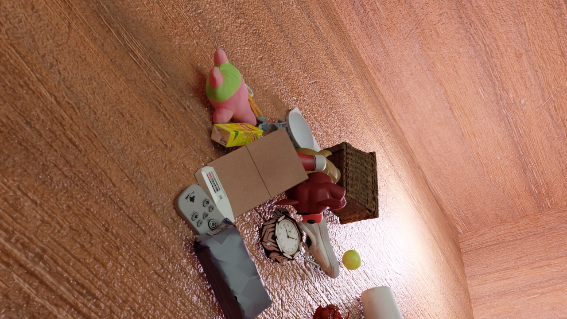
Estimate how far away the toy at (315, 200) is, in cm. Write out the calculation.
Edge pixels: (275, 203), (345, 191)
True size: about 18.2 cm
Size in the image = sqrt((345 - 275)^2 + (203 - 191)^2) = 71 px
Focal length: about 410 px
Distance from the camera = focal length * true size / size in the image = 410 * 18.2 / 71 = 105.1 cm
